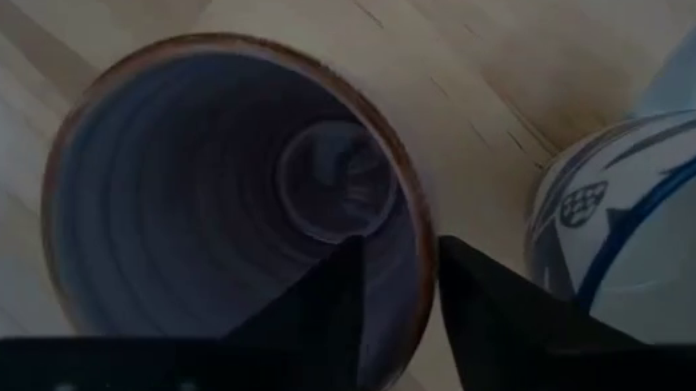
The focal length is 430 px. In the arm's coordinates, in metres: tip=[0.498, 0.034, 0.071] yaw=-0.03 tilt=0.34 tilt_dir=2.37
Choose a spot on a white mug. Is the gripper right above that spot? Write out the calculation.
White mug: at (662, 230)
Where the gripper would land: (439, 208)
Gap right in the picture ≈ 0.084 m
Gap up in the picture ≈ -0.005 m
Picture right, in the arm's axes = (cos(yaw), sin(yaw)) = (cos(-0.03), sin(-0.03)) = (1.000, -0.030)
Picture up, in the arm's axes = (-sin(yaw), cos(yaw)) = (0.030, 1.000)
Move = gap right × picture right + gap up × picture up = 0.084 × (1.000, -0.030) + (-0.005) × (0.030, 1.000) = (0.084, -0.008) m
Target = tip + move = (0.498, 0.034) + (0.084, -0.008) = (0.582, 0.026) m
Distance to move = √(0.084² + (-0.008)²) = 0.084 m
Lined up (within 0.02 m)? 0.084 ≥ 0.02, so no
